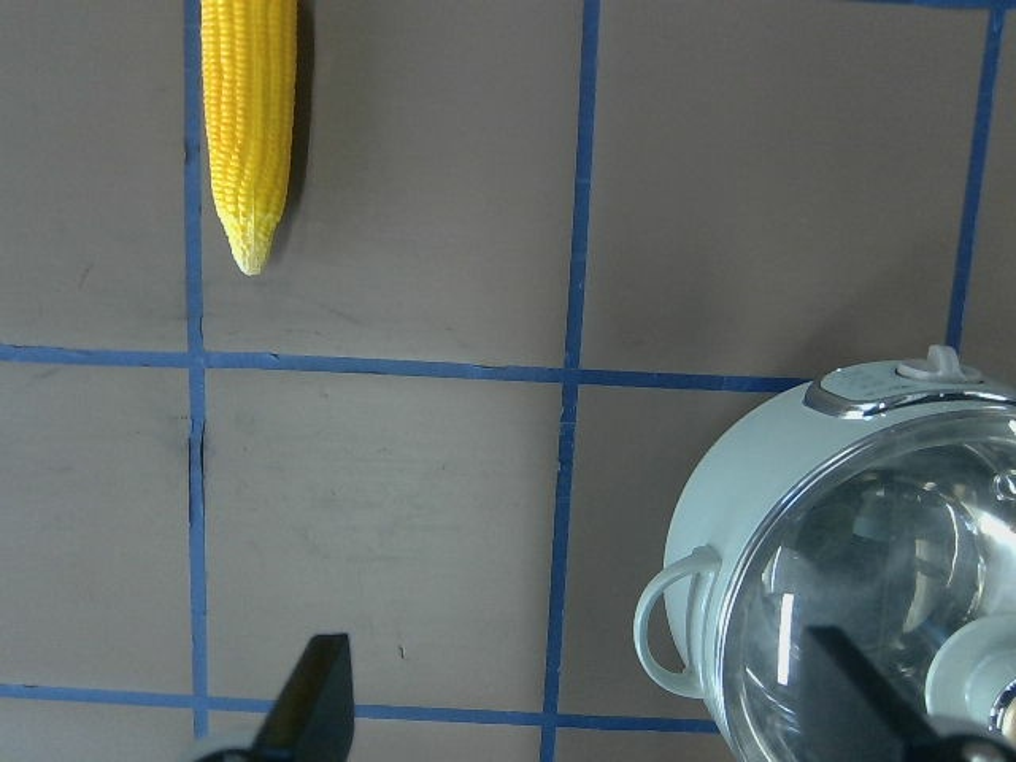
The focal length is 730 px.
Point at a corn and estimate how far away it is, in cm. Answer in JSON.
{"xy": [248, 35], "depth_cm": 40.2}
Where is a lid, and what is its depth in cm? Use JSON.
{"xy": [891, 546], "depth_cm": 42.6}
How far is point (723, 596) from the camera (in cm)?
34.5
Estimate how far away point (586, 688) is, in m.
0.497
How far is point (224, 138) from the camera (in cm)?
41.1
